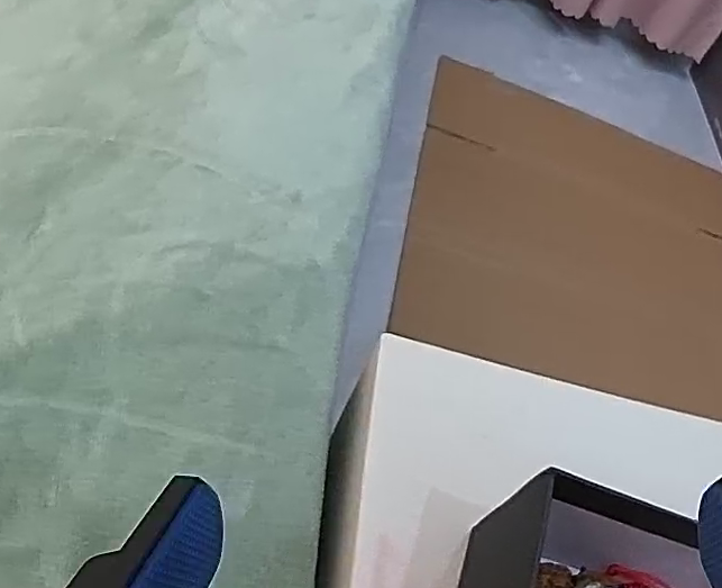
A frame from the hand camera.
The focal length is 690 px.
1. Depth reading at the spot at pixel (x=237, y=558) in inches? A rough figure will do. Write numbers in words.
nine inches
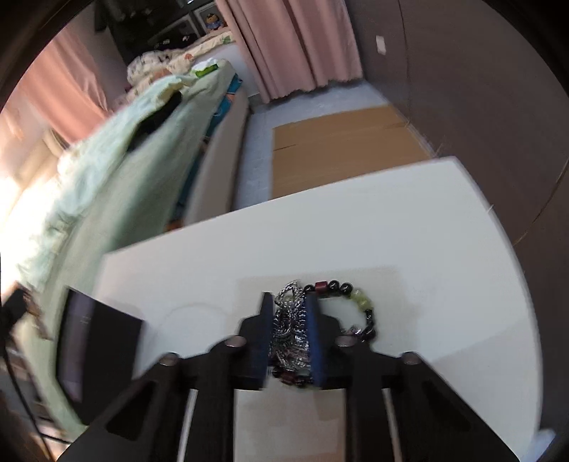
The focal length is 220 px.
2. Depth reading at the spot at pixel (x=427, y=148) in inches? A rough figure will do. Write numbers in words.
twenty-eight inches
